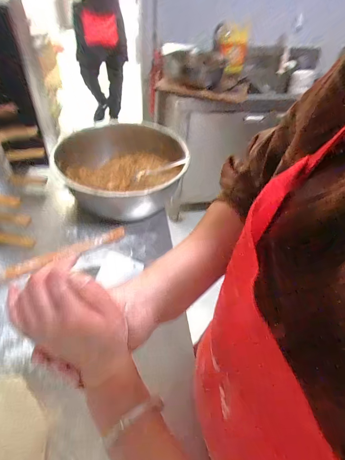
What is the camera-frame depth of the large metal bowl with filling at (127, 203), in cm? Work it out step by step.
Edges: (49, 159), (189, 159)
True span parallel to the image plane ≈ 38.6 cm
Span in the image = 189 - 49 = 140 px
Focal length ≈ 280 px
Depth = focal length · true span / span in the image = 280 · 38.6 / 140 = 77.2 cm
